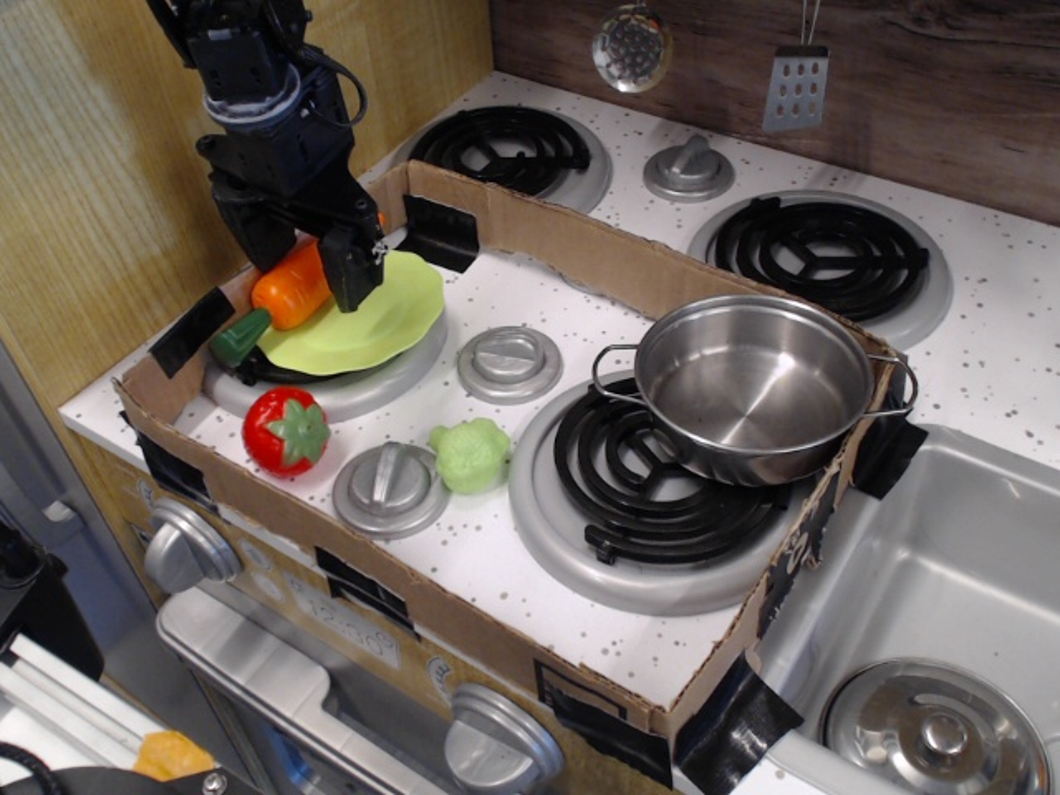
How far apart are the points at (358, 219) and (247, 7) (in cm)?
9.1
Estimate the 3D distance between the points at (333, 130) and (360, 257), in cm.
5.6
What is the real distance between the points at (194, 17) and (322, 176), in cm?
8.4
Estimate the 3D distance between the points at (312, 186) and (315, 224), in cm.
1.9
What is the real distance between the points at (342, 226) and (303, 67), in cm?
6.7
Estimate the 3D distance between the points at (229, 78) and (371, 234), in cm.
8.4
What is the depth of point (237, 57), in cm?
38.4
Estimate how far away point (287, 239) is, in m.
0.503
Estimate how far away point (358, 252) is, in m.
0.442
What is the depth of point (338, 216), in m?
0.425
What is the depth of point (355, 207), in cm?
42.6
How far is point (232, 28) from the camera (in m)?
0.374
